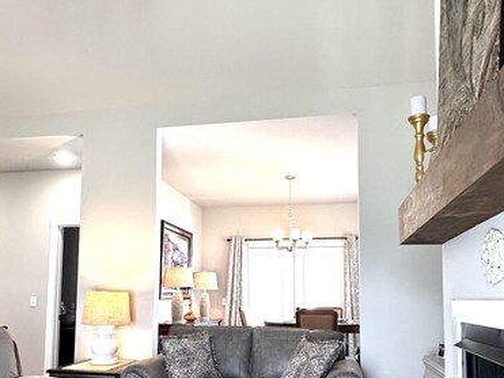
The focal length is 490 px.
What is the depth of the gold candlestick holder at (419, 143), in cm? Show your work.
Edges: (413, 114), (420, 180)
Real size ≈ 30.0 cm
Size in pixels = sqrt((420 - 413)^2 + (180 - 114)^2) = 66 px
Depth = focal length * real size / size in pixels = 490 * 30.0 / 66 = 222.7 cm
